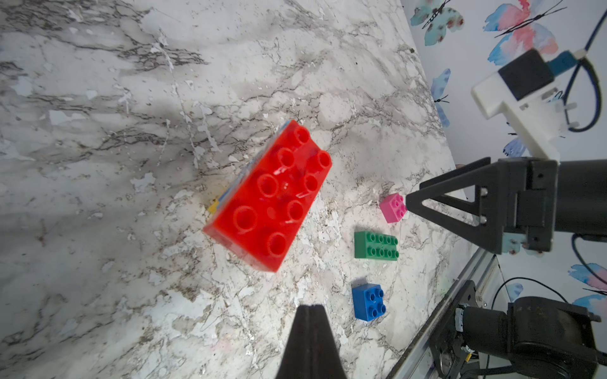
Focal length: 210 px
Operator: Camera distance of point <69, 237>? Reply in plain English.
Robot: The z-distance from the camera to point <69, 237> is 13.6 cm.
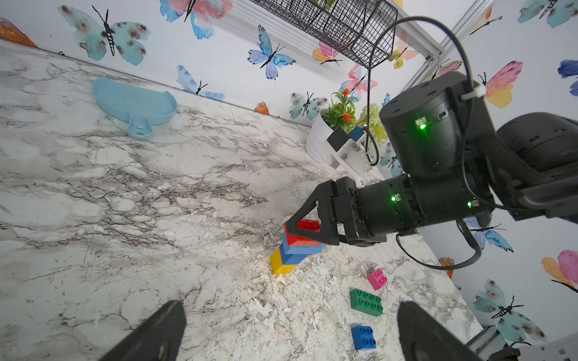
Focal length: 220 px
Operator: Camera distance of point <341, 282>? Reply in plain English.
Robot: The z-distance from the camera to point <341, 282> is 44.8 cm.
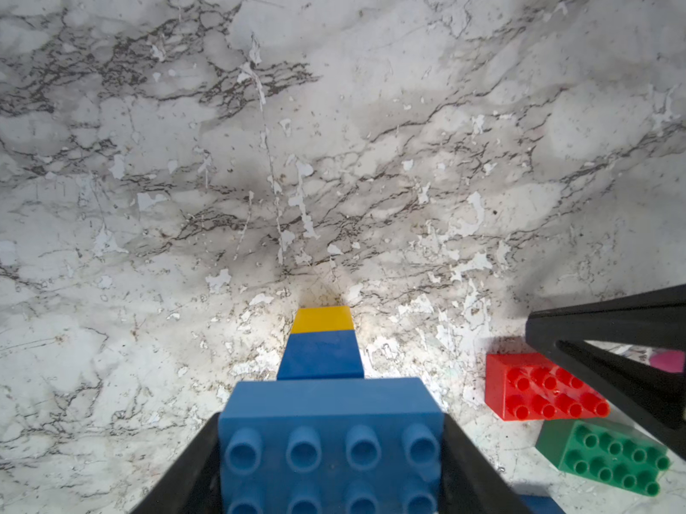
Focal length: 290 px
Operator: Camera distance of point <93, 366>? Reply in plain English.
Robot: The z-distance from the camera to point <93, 366> is 16.9 cm.
